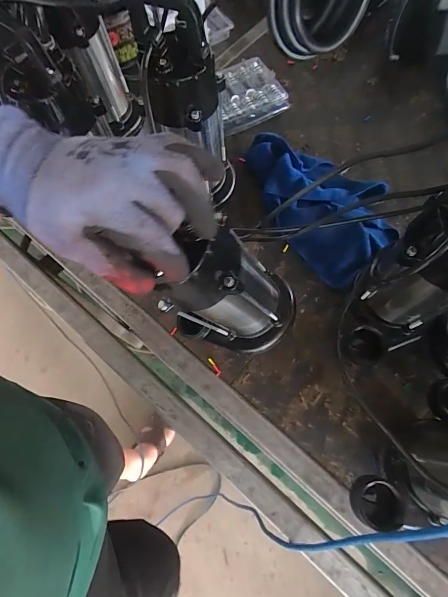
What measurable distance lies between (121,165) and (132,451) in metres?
1.075

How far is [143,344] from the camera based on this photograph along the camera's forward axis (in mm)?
531

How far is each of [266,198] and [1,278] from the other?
1443 mm

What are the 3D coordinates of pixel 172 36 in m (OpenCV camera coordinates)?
(-0.059, -0.304, 0.389)

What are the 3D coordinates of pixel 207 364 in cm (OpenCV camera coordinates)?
(-2.6, 10.2, 51.8)

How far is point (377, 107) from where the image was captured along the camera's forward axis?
27.05 inches

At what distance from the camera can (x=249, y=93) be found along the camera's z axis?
664 mm

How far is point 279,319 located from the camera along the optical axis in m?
0.441

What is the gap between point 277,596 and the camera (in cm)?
103.3

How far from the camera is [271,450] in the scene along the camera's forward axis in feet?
1.569

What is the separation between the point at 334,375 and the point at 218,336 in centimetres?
19.0

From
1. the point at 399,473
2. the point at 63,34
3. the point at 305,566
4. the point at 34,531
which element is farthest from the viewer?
the point at 305,566

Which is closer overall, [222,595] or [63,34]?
[63,34]

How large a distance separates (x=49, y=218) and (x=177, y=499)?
4.067 feet

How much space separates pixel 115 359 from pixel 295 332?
0.952 ft

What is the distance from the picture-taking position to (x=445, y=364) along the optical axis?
0.468 m

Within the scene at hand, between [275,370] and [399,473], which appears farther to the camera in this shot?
[275,370]

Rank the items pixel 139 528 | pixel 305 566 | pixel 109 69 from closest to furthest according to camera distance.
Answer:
pixel 109 69
pixel 139 528
pixel 305 566

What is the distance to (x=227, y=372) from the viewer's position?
0.514 meters

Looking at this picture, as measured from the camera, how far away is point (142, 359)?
0.528 meters

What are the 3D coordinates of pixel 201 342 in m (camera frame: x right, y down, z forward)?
(-0.035, 0.069, 0.526)

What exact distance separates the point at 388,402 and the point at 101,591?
453 mm
